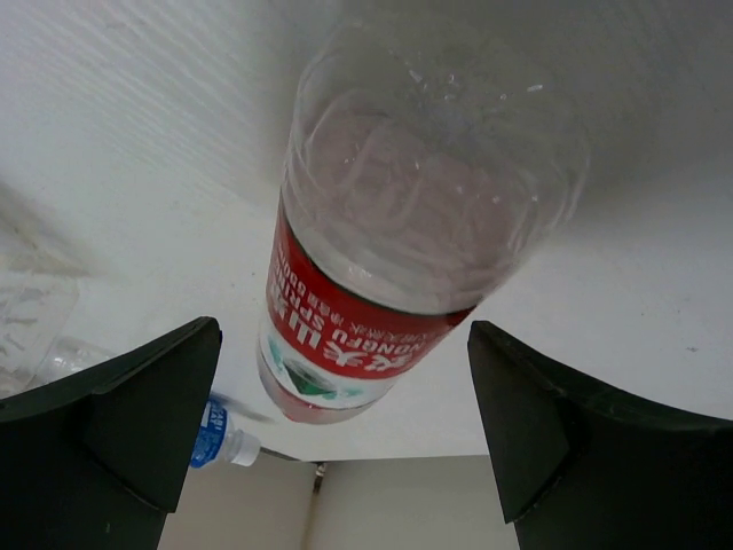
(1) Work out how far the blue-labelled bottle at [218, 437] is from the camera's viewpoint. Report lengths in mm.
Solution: The blue-labelled bottle at [218, 437] sits 416 millimeters from the camera.
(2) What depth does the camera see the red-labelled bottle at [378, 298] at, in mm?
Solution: The estimated depth of the red-labelled bottle at [378, 298] from the camera is 102 millimeters.
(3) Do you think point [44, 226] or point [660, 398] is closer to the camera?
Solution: In the depth comparison of point [44, 226] and point [660, 398], the closer one is point [44, 226].
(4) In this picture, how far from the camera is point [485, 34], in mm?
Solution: Point [485, 34] is at a depth of 107 millimeters.
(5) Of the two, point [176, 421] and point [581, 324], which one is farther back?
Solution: When point [176, 421] and point [581, 324] are compared by camera distance, the farther is point [581, 324].
